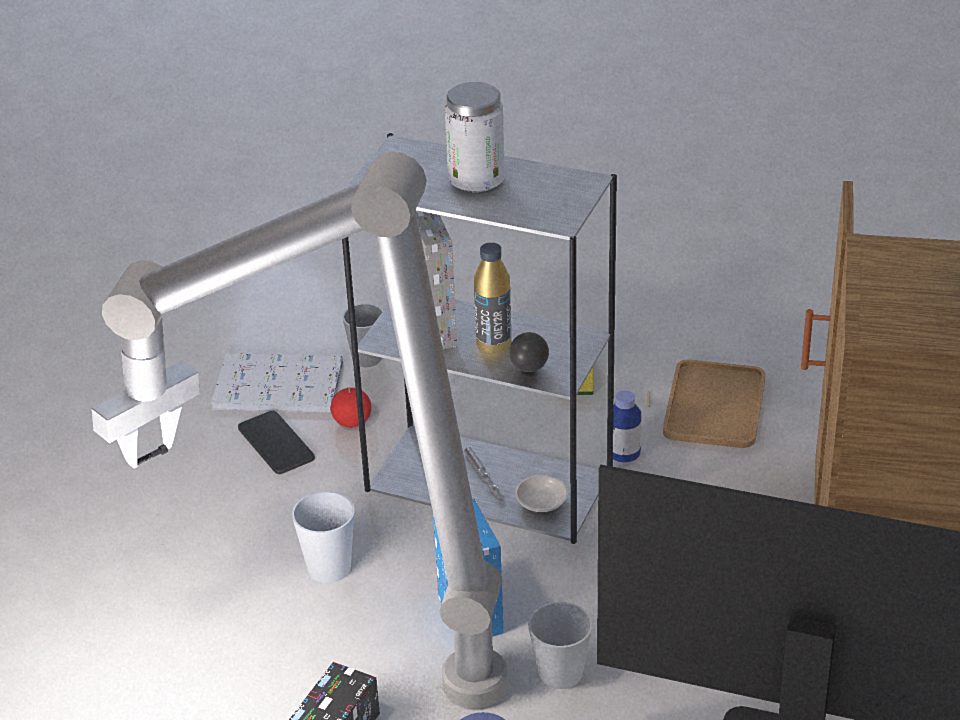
Going straight from the cup at (560, 642) to the jar at (474, 137) covers 0.70 m.
The range from the camera to the jar at (474, 137) is 2.50 m.
Relative to the camera, the bottle at (492, 301) sits at a depth of 2.66 m.
The spot at pixel (729, 673) has a depth from the camera of 2.36 m.
